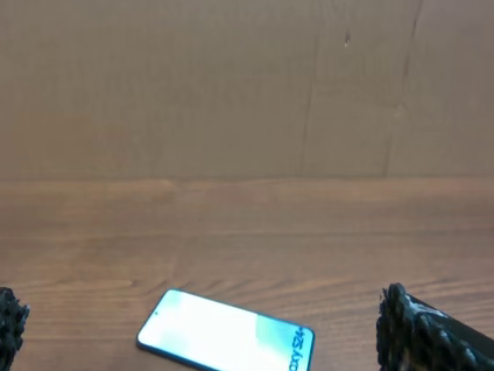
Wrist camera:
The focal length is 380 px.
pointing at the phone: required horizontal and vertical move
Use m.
The move is 0.044 m right and 0.224 m down.
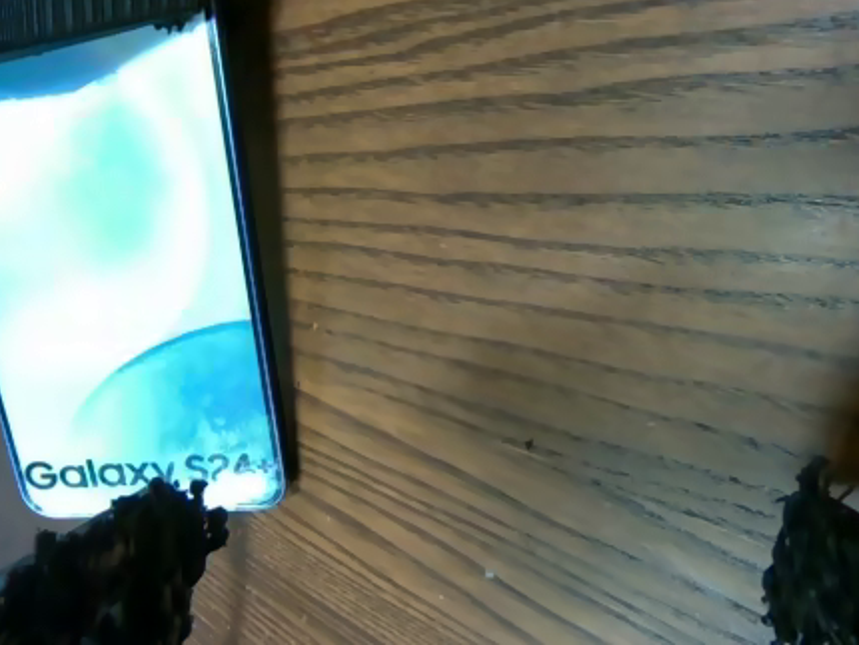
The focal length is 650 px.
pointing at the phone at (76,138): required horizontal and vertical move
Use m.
The move is 0.104 m left and 0.038 m up.
